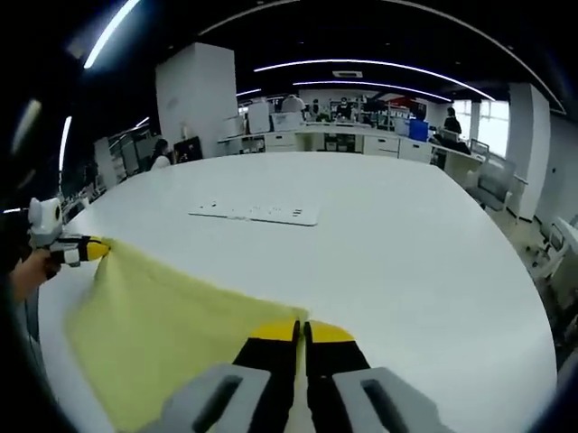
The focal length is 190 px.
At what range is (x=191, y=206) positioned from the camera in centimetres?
43.1

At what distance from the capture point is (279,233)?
0.311m

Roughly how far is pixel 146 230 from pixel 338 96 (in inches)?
255.42

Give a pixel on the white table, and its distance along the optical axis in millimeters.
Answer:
(406,244), 265 millimeters

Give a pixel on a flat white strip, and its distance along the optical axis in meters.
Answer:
(254, 213), 0.369 meters

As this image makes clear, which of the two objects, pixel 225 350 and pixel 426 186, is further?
pixel 426 186

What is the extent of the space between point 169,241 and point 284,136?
1.996 meters

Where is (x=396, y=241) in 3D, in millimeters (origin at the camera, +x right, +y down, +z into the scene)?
(154, 14, 272)

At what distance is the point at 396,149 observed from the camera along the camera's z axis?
1753mm

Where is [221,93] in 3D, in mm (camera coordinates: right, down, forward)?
(-1198, -2171, 2210)

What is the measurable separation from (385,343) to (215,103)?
3.161 m

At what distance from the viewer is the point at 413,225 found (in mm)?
305

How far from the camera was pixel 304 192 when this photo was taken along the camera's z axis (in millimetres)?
440

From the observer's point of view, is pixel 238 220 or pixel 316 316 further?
pixel 238 220

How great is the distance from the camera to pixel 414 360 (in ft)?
0.406

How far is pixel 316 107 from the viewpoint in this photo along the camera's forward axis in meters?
5.166

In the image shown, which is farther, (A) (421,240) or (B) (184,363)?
(A) (421,240)

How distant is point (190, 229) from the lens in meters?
0.339

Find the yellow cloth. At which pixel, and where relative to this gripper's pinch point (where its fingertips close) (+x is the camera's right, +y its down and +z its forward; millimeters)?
[162,329], offset (-169, 58, 30)

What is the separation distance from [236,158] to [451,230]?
0.939m
